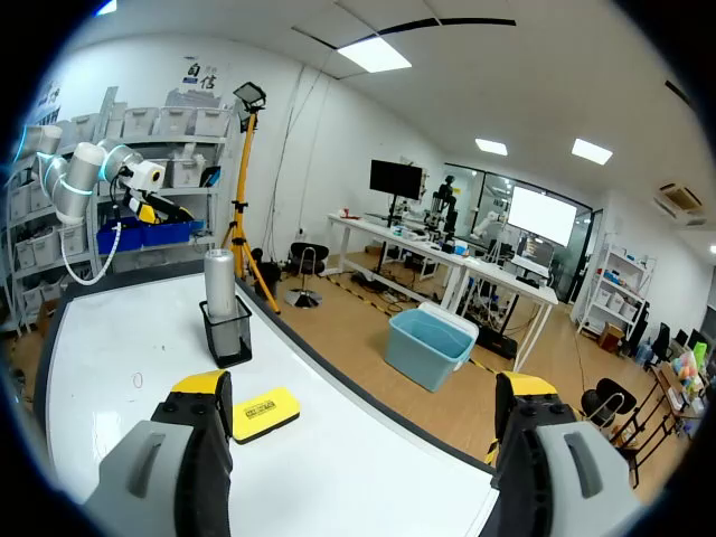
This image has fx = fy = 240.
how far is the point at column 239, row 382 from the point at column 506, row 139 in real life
15.1 ft or so.
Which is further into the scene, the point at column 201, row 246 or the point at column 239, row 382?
The farther one is the point at column 201, row 246.
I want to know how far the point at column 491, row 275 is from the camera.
The depth is 5.0 ft.
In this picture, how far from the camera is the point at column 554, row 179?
About 12.1 ft from the camera.
